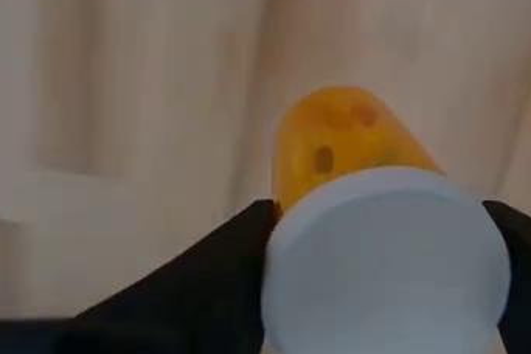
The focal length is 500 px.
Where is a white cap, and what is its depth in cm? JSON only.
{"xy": [388, 278], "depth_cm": 8.7}
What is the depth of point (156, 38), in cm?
22.6
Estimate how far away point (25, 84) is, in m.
0.224
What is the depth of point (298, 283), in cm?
8.5
